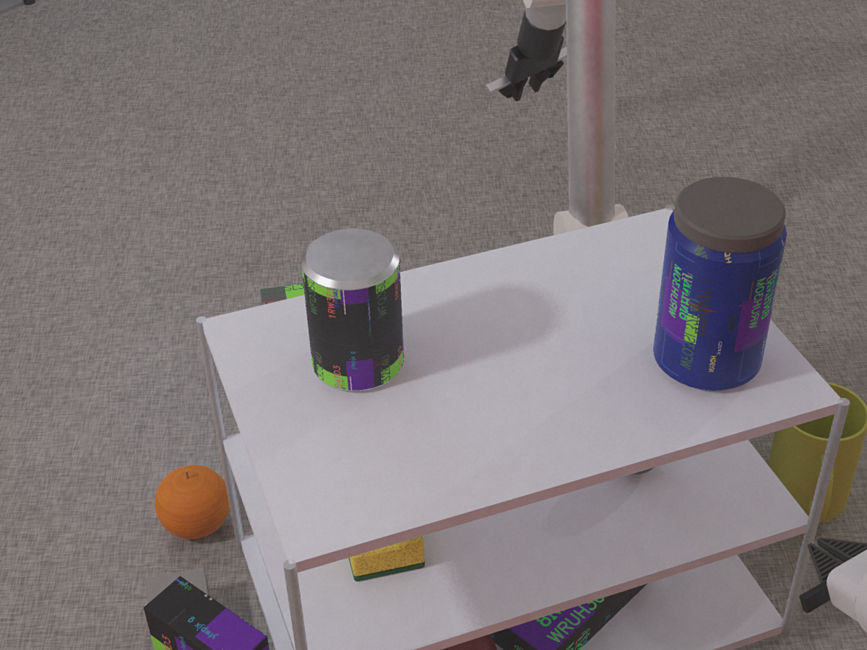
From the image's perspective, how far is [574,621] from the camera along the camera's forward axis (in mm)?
1136

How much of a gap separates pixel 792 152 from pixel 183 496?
39.71 inches

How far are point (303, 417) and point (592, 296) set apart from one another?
10.81 inches

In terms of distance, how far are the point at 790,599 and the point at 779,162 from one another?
0.80 meters

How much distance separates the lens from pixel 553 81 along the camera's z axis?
1957 mm

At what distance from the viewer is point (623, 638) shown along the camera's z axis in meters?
1.17

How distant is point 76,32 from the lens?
210.9 centimetres

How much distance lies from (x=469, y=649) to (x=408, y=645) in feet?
0.34

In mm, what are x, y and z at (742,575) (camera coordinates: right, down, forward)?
(292, 236, 1218)

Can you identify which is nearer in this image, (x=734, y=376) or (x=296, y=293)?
(x=734, y=376)

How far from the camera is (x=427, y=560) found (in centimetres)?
106.1

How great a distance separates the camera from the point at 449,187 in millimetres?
1744

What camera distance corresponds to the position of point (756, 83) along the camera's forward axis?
1.94 metres

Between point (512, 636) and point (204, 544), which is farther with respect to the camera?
point (204, 544)

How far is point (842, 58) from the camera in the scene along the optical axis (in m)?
1.99

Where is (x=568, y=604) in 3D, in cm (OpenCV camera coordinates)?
(10.8, 22.3, 103.0)

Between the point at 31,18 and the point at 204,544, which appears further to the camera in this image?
the point at 31,18
